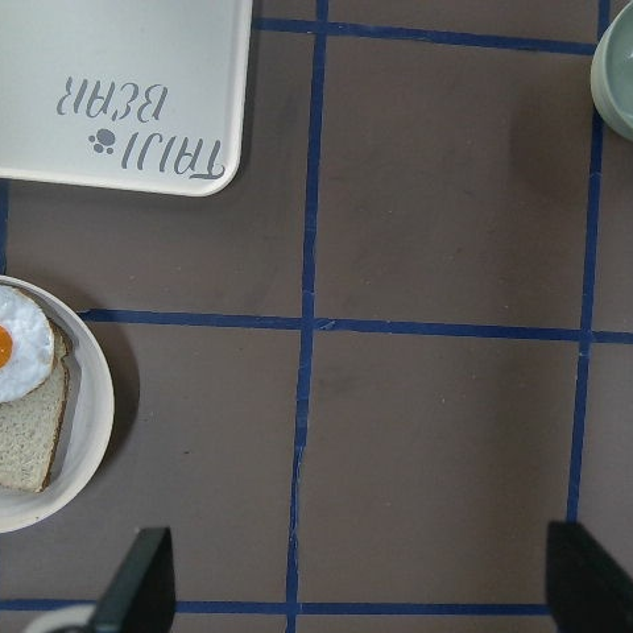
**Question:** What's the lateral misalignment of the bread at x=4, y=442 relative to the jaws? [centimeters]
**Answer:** 24.8 centimeters to the left

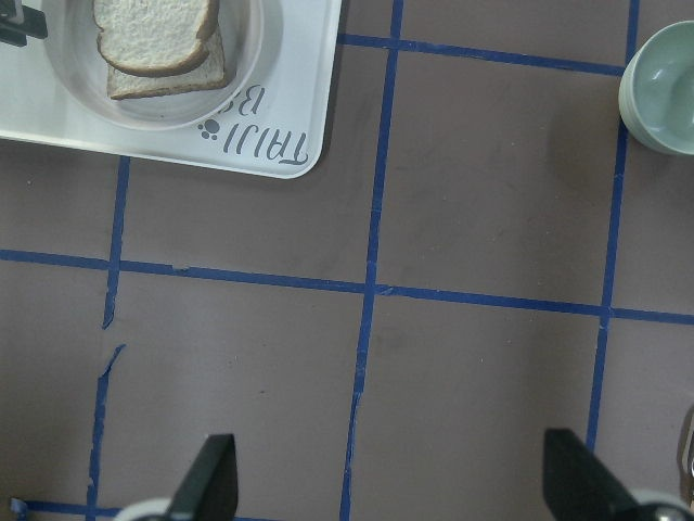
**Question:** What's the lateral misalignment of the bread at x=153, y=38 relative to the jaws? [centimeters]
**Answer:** 18.3 centimeters to the left

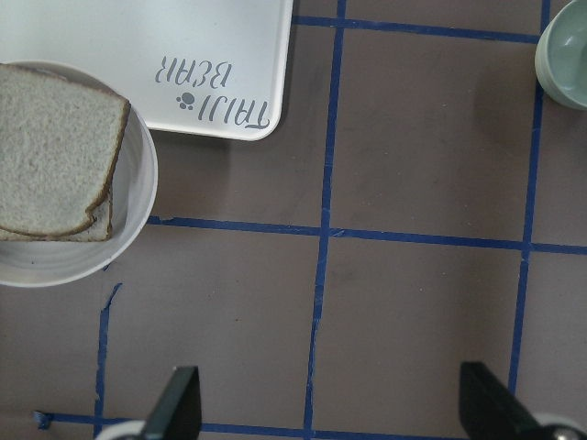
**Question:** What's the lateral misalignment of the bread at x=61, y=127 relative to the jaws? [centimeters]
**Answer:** 20.1 centimeters to the left

